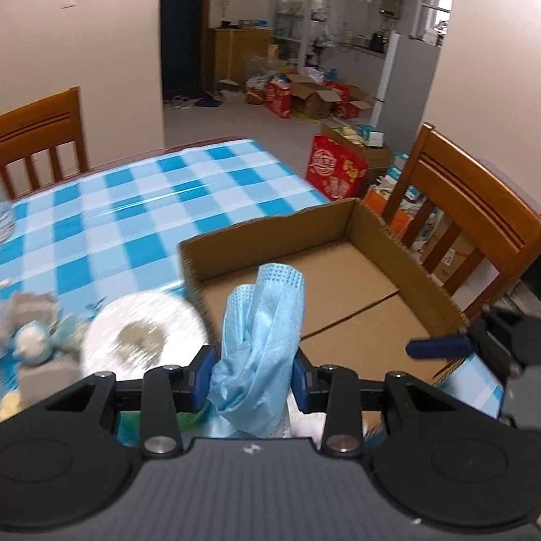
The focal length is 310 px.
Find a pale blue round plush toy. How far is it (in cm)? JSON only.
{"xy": [34, 348], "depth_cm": 26.3}
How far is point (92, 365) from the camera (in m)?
0.202
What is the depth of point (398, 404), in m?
0.075
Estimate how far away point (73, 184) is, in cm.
52.7
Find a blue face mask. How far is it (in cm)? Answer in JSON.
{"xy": [249, 388], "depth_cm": 12.3}
